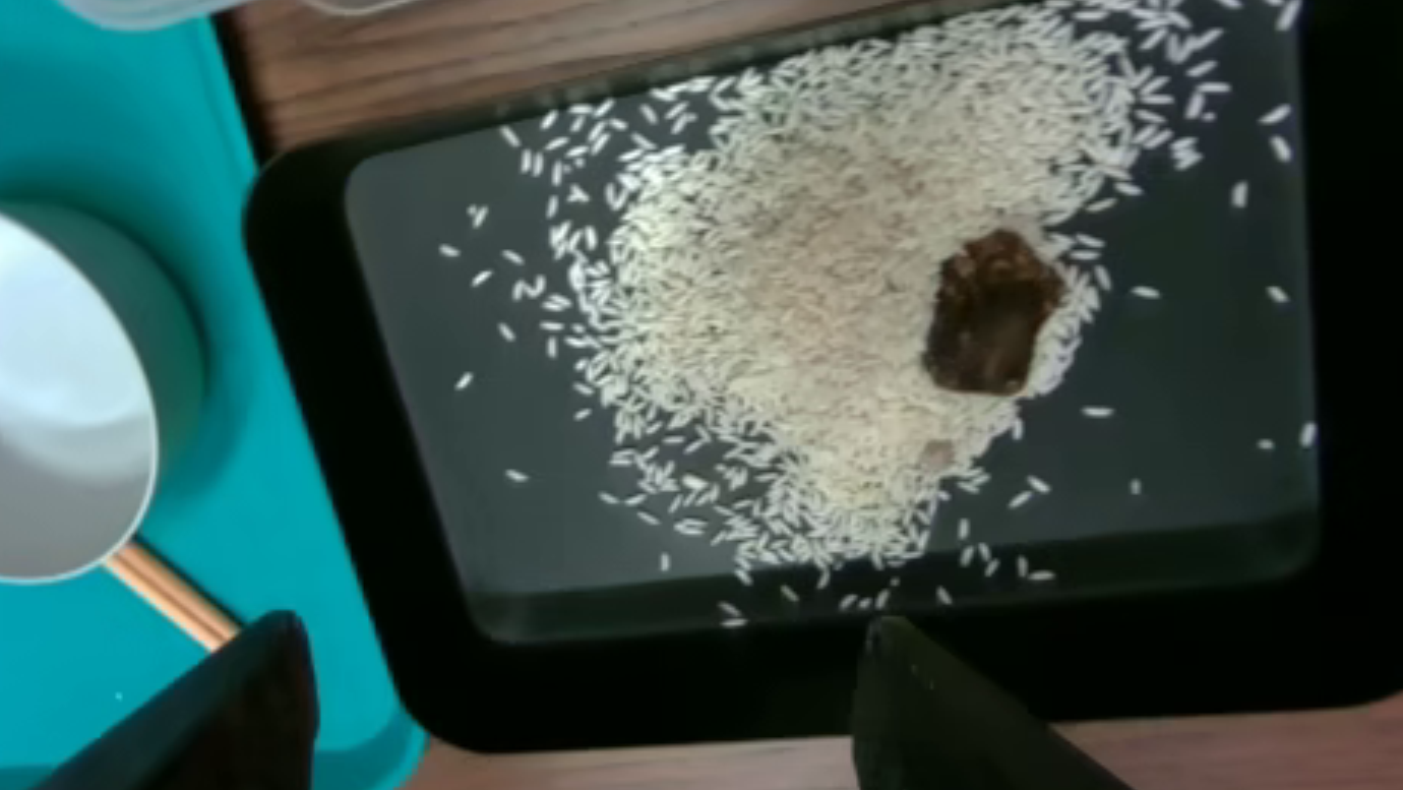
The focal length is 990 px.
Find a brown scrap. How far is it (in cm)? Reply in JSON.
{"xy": [992, 309], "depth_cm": 25.3}
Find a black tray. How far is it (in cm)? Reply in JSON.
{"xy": [1398, 526], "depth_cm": 24.3}
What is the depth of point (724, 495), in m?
0.30
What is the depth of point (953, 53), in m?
0.25
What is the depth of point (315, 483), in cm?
32.6
